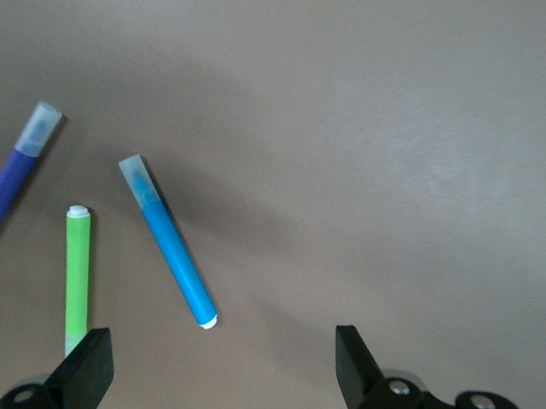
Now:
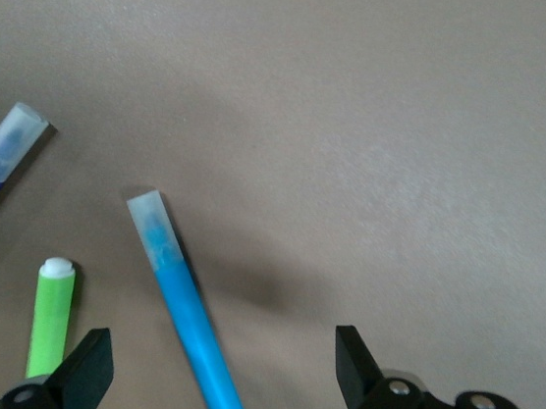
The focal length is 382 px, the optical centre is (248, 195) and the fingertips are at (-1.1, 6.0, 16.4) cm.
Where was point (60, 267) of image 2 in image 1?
[80, 211]
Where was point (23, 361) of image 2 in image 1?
[63, 278]
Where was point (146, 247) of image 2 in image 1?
[134, 193]
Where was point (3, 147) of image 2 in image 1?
[34, 133]
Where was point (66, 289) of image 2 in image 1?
[85, 226]
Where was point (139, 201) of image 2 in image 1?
[126, 162]
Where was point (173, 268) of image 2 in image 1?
[153, 207]
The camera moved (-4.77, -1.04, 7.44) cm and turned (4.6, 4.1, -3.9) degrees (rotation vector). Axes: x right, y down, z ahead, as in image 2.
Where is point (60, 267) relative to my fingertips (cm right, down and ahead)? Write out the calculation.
In image 1: (80, 211)
Lens distortion: small
Corrected for the turn = (80, 211) rotated by (-4.6, -4.1, 3.9) degrees = (43, 230)
Disparity in y = 230 - 267 = -37 px
Pixels from centre = 230 - 195 = 35 px
Depth = (focal length · move down - pixels from centre · move ahead) / disparity = (382 · (-1.04) - 35 · 7.44) / (-37) = (-397.28 - 260.4) / (-37) = -657.68 / (-37) = 17.8 cm
Right of the camera = (x - centre x) · depth / focal length = (60 - 248) · 17.8 / 382 = -8.8 cm
Down from the camera = (y - centre y) · depth / focal length = (267 - 195) · 17.8 / 382 = 3.4 cm
From the fingertips = (right, down, depth) - fingertips = (-8.8, 3.4, 17.8) - (-1.1, 6.0, 16.4) = (-7.7, -2.6, 1.4) cm
Between the fingers? no
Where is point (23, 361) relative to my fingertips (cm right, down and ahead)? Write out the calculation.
In image 1: (63, 278)
Lens distortion: small
Corrected for the turn = (63, 278) rotated by (-4.6, -4.1, 3.9) degrees = (17, 300)
Disparity in y = 300 - 361 = -61 px
Pixels from centre = 300 - 195 = 105 px
Depth = (focal length · move down - pixels from centre · move ahead) / disparity = (382 · (-1.04) - 105 · 7.44) / (-61) = (-397.28 - 781.2) / (-61) = -1178.48 / (-61) = 19.3 cm
Right of the camera ≈ -11.6 cm
Down from the camera ≈ 8.5 cm
From the fingertips = (right, down, depth) - fingertips = (-11.6, 8.5, 19.3) - (-1.1, 6.0, 16.4) = (-10.5, 2.5, 2.9) cm
Between the fingers? no
